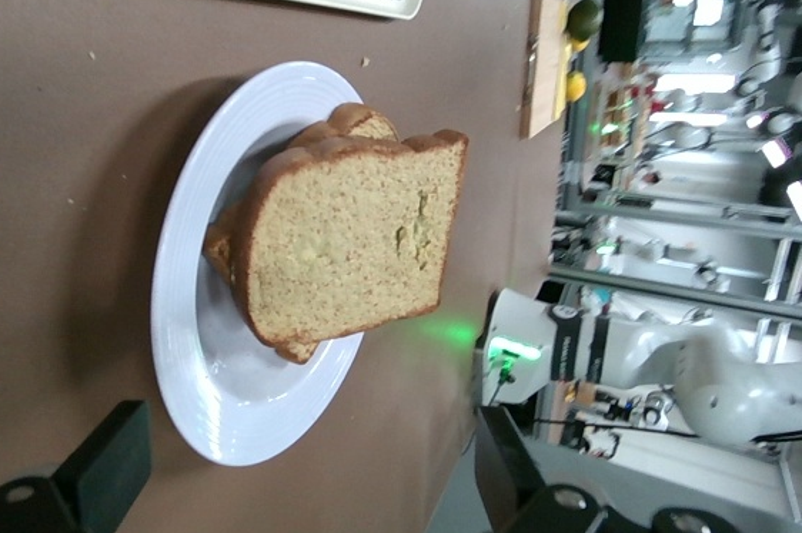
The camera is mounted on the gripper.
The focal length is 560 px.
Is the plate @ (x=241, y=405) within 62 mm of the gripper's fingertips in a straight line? no
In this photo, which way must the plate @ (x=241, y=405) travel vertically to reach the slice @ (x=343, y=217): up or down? up
